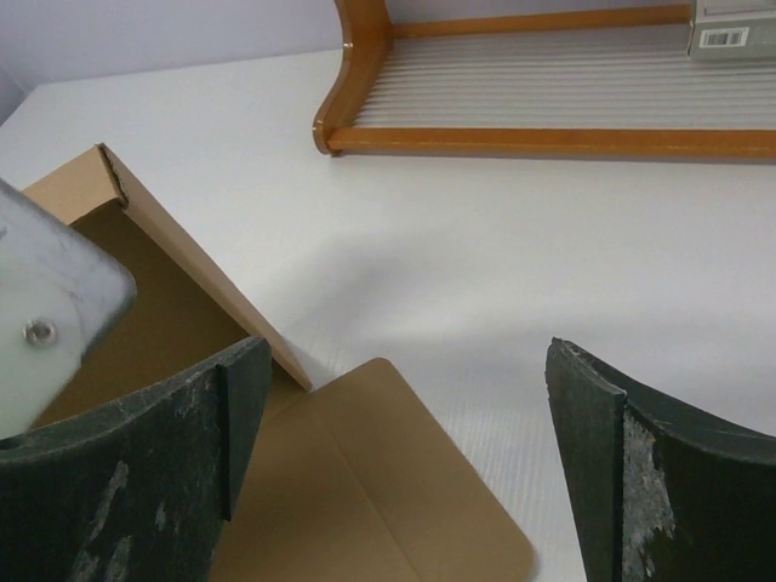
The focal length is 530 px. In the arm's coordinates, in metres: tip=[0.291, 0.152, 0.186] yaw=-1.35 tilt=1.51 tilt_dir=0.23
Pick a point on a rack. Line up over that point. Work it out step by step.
Rack: at (631, 141)
Spot straight below the gripper: (491, 509)
Gap right in the picture ≈ 0.126 m
Gap up in the picture ≈ 0.251 m
Picture right, in the arm's axes = (cos(yaw), sin(yaw)) = (cos(-1.35), sin(-1.35)) = (0.219, -0.976)
Picture up, in the arm's axes = (-sin(yaw), cos(yaw)) = (0.976, 0.219)
Move = gap right × picture right + gap up × picture up = 0.126 × (0.219, -0.976) + 0.251 × (0.976, 0.219) = (0.273, -0.068) m
Target = tip + move = (0.291, 0.152) + (0.273, -0.068) = (0.564, 0.084) m
Length of the move = √(0.273² + (-0.068)²) = 0.281 m
Lined up already (within 0.02 m)? 0.281 ≥ 0.02, so no
